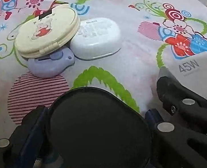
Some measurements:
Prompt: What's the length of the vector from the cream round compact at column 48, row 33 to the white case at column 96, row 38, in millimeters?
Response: 46 mm.

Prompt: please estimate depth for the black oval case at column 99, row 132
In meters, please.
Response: 0.110 m.

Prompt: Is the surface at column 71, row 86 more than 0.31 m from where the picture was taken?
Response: No.

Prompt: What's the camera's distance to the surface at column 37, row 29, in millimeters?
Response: 165 mm.

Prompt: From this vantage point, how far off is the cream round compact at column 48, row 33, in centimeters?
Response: 15.3 cm.

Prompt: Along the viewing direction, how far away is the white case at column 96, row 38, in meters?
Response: 0.154 m.

